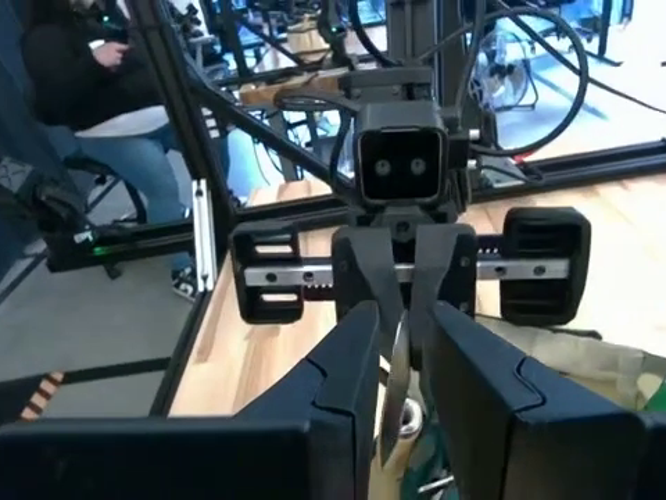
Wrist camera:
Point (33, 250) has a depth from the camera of 2764 millimeters.
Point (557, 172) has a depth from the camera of 642 millimeters.
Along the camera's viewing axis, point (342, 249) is 207 millimeters out.
